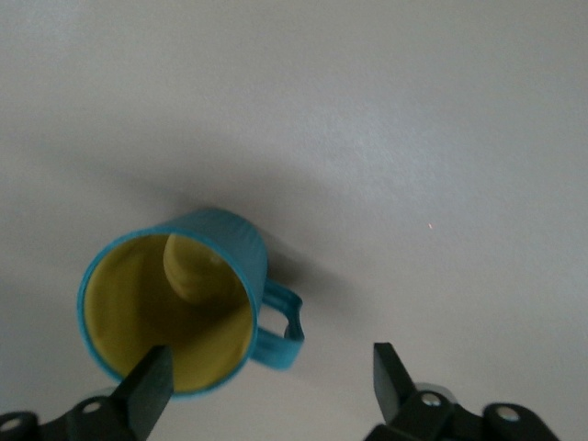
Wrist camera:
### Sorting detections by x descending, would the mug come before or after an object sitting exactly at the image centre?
after

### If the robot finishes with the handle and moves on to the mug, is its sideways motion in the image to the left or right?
left

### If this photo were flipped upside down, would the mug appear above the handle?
no

